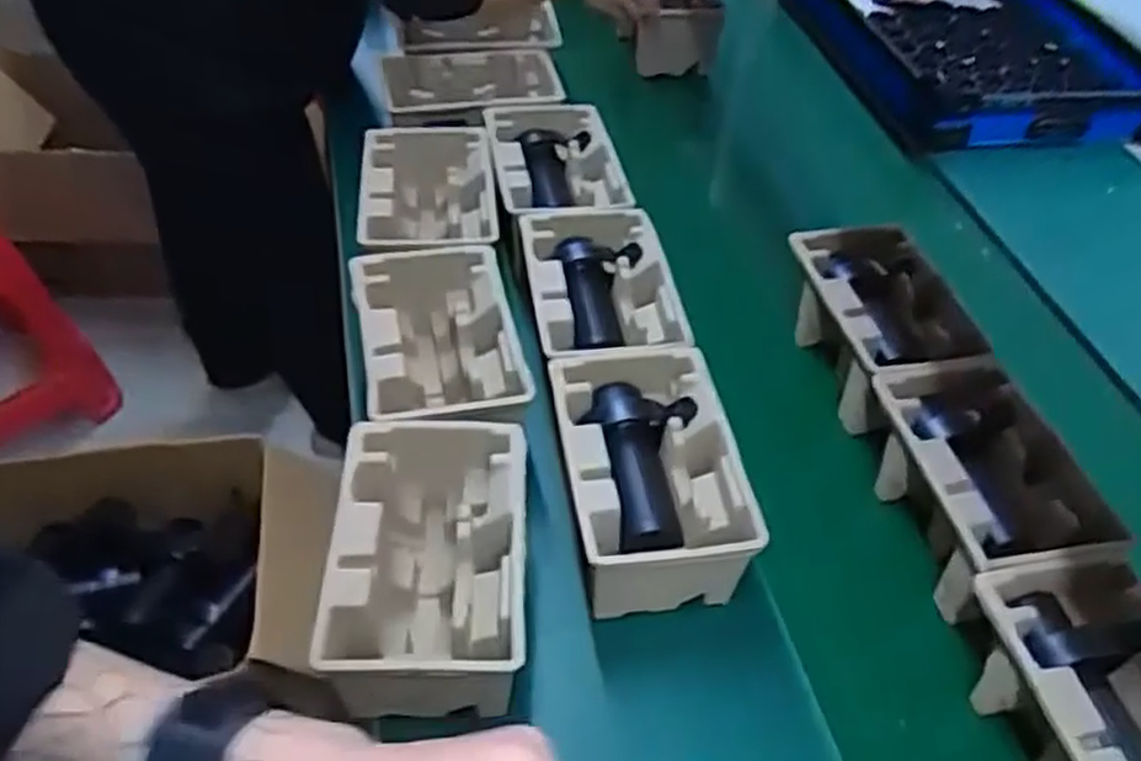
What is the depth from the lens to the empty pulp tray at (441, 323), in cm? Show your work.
Opposite edges: (360, 335), (519, 335)
True size parallel to the image plane ≈ 15.5 cm
Size in the image = 519 - 360 = 159 px
Focal length ≈ 870 px
Depth = focal length · true size / size in the image = 870 · 15.5 / 159 = 84.8 cm
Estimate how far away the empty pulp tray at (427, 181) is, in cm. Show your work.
Opposite edges: (359, 190), (495, 190)
True size parallel to the image plane ≈ 15.6 cm
Size in the image = 495 - 359 = 136 px
Depth = focal length · true size / size in the image = 870 · 15.6 / 136 = 99.8 cm
